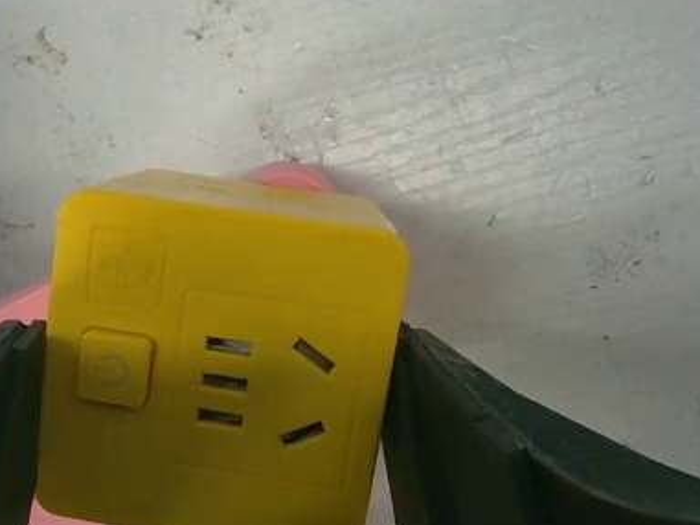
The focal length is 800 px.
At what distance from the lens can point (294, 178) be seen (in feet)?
0.71

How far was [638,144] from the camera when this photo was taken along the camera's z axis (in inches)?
7.88

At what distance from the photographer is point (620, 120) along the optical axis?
0.20m

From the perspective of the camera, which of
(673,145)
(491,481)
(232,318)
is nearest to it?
(491,481)

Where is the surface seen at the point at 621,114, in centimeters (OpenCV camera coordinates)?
(6.4, -3.5, 20.1)

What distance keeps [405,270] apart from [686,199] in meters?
0.10

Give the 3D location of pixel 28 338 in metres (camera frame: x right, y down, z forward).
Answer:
(-0.053, 0.013, 0.126)

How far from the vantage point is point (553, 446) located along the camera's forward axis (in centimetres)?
9.2

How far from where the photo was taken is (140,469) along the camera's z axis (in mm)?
133

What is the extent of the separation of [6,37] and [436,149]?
0.478 ft

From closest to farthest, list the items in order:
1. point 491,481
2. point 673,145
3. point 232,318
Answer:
point 491,481, point 232,318, point 673,145

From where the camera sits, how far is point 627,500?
2.89 inches

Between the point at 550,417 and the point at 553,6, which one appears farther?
the point at 553,6

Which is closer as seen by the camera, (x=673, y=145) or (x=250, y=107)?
(x=673, y=145)

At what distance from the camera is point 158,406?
13.1 centimetres

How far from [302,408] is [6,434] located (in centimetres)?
4.7

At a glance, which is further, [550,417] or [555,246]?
[555,246]

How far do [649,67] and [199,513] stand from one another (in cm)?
14.5

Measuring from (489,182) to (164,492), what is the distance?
117 millimetres

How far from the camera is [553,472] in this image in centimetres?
8.3

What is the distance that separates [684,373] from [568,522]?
5.62 inches

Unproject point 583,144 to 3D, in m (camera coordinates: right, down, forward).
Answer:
(0.055, -0.029, 0.203)

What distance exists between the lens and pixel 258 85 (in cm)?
22.5
